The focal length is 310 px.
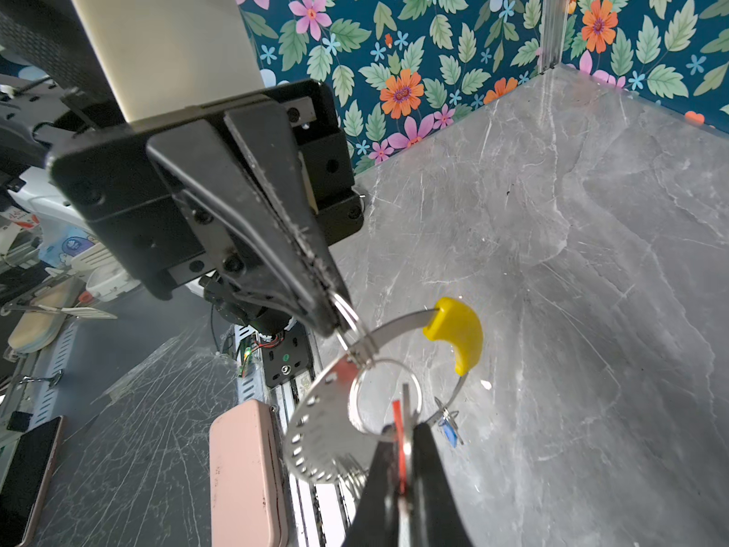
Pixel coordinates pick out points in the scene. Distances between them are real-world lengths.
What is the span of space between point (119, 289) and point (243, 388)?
0.417m

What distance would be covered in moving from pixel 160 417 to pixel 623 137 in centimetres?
85.7

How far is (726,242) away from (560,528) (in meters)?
0.385

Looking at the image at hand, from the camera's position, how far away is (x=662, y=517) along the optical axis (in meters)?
0.248

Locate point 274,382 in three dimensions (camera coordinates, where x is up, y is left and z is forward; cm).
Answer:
(-14.5, 12.4, 46.3)

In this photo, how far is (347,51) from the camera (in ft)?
1.926

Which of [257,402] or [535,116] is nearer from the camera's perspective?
[257,402]

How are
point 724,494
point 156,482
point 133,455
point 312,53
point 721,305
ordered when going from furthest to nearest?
point 312,53
point 133,455
point 156,482
point 721,305
point 724,494

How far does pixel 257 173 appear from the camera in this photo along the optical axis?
106 mm

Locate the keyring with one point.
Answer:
(405, 324)

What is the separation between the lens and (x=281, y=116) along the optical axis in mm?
118

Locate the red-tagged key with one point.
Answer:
(397,414)

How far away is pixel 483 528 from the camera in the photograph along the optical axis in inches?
11.70

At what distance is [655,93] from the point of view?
1.634 feet

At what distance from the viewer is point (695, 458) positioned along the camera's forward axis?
10.08 inches

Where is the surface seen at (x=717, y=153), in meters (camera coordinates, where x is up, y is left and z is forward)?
(0.172, -0.538, 0.396)

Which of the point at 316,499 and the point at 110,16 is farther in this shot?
the point at 316,499

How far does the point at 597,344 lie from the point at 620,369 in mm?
32

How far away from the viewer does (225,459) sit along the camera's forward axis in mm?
399
